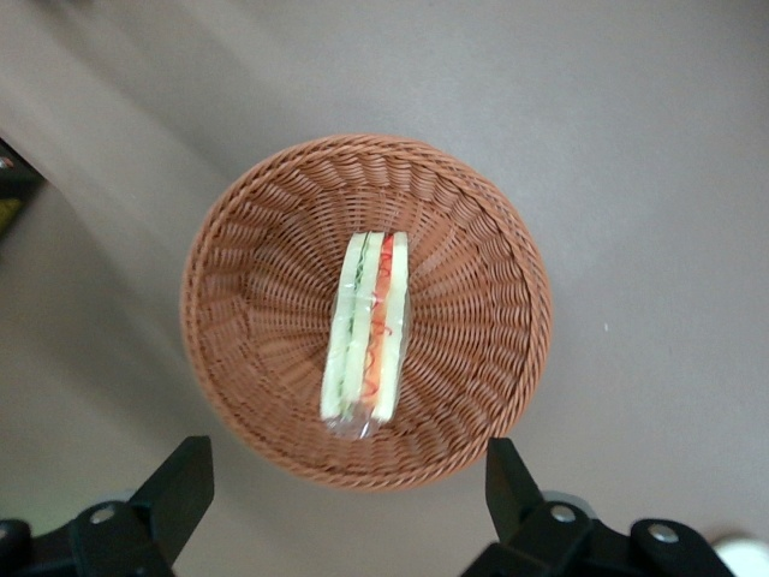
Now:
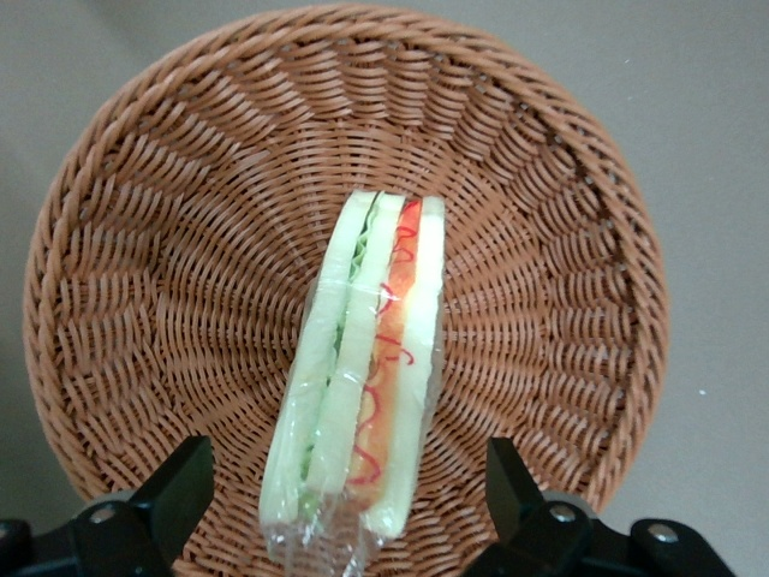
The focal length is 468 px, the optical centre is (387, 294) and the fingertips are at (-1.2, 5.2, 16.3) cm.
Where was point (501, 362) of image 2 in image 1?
[461, 324]
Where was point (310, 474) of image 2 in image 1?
[342, 393]
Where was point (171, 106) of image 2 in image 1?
[243, 205]
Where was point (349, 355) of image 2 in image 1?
[357, 334]
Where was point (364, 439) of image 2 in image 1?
[368, 375]
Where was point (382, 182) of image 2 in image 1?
[370, 223]
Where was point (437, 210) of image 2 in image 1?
[403, 242]
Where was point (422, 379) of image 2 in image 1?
[396, 342]
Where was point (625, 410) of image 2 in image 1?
[530, 347]
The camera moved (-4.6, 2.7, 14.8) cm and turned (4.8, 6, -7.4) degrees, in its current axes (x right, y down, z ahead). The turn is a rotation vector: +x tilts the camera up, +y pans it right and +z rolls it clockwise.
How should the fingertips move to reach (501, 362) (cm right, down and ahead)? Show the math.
Match in image 1: (461, 324)
Lens distortion: small
With the camera's turn undone = (461, 324) rotated by (-4.8, -6, 7.4) degrees = (405, 369)
Parallax in x = 405 - 501 = -96 px
Pixels from centre = 405 - 387 = 18 px
Depth = (focal length * move right - pixels from centre * move ahead) / parallax = (468 * (-4.6) - 18 * 14.8) / (-96) = (-2152.8 - 266.4) / (-96) = -2419.2 / (-96) = 25.2 cm
Right of the camera = (x - centre x) * depth / focal length = (501 - 387) * 25.2 / 468 = 6.1 cm
Down from the camera = (y - centre y) * depth / focal length = (362 - 294) * 25.2 / 468 = 3.7 cm
Offset = (right, down, depth) - fingertips = (6.1, 3.7, 25.2) - (-1.2, 5.2, 16.3) = (7.3, -1.5, 8.9) cm
Between the fingers? no
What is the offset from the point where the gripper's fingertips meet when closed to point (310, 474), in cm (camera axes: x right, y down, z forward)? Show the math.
Match in image 1: (342, 393)
Lens distortion: small
With the camera's turn undone = (342, 393) rotated by (-4.8, -6, 7.4) degrees = (275, 427)
Parallax in y = 427 - 474 = -47 px
Pixels from centre = 427 - 294 = 133 px
Depth = (focal length * move down - pixels from centre * move ahead) / parallax = (468 * 2.7 - 133 * 14.8) / (-47) = (1263.6 - 1968.4) / (-47) = -704.8 / (-47) = 15.0 cm
Right of the camera = (x - centre x) * depth / focal length = (310 - 387) * 15.0 / 468 = -2.5 cm
Down from the camera = (y - centre y) * depth / focal length = (474 - 294) * 15.0 / 468 = 5.8 cm
Offset = (right, down, depth) - fingertips = (-2.5, 5.8, 15.0) - (-1.2, 5.2, 16.3) = (-1.3, 0.6, -1.3) cm
Between the fingers? yes
